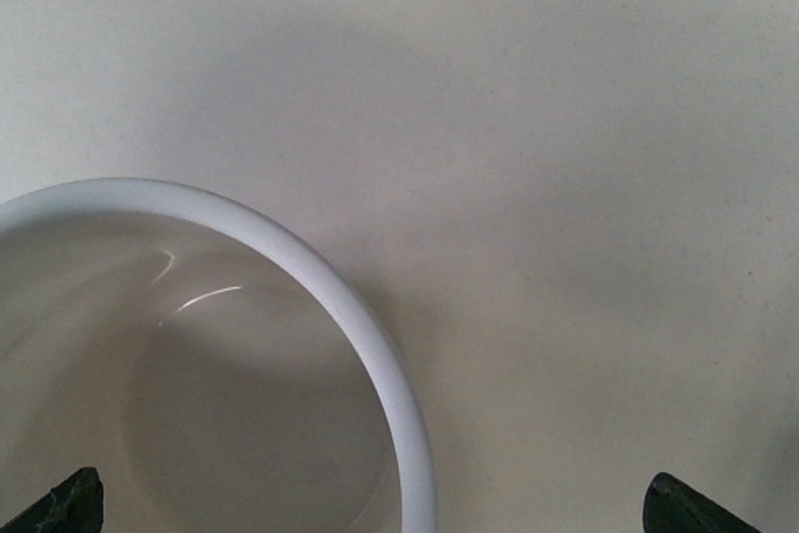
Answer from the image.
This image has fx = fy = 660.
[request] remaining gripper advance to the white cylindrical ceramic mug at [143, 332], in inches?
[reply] Approx. 3.3 inches.
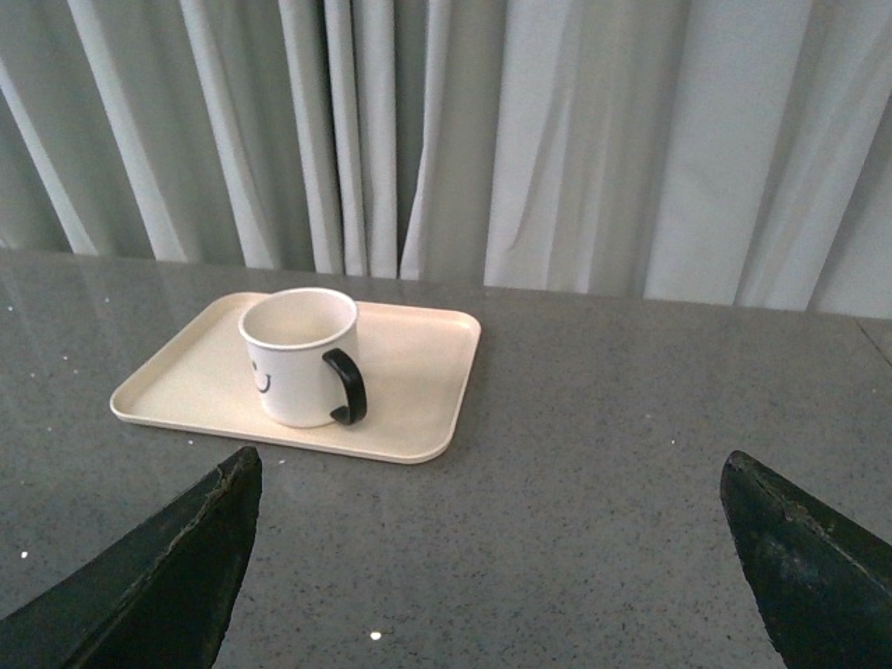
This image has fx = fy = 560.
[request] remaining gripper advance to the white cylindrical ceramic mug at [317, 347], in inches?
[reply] Approx. 11.3 inches.
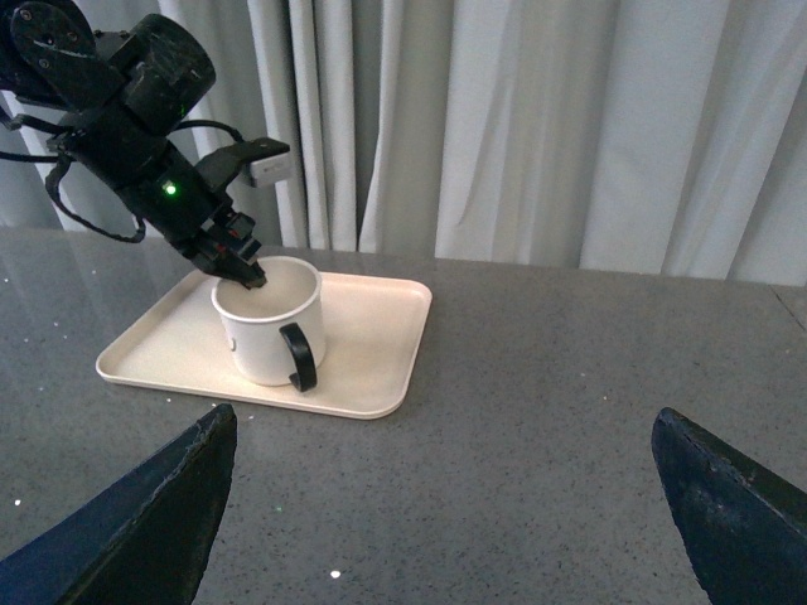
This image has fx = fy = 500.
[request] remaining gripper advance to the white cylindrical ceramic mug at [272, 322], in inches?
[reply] Approx. 11.1 inches.
